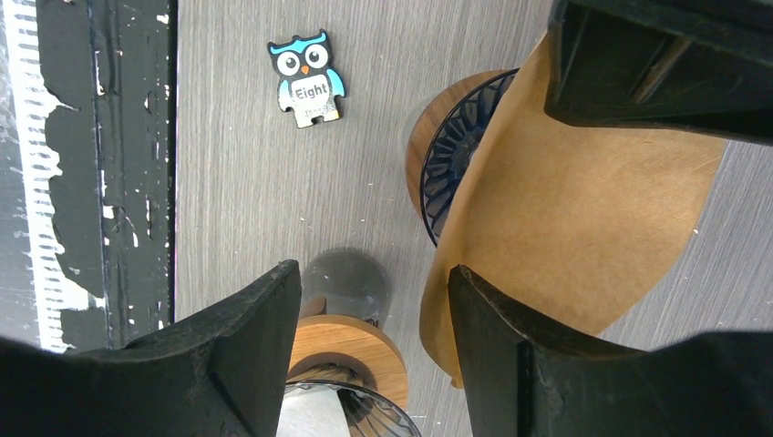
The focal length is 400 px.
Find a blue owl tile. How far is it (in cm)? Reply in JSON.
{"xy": [302, 58], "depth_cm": 31.0}
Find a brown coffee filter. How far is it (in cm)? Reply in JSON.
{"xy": [551, 252], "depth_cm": 15.1}
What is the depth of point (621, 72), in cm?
10.0
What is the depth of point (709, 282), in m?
0.392
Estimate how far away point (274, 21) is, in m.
0.318
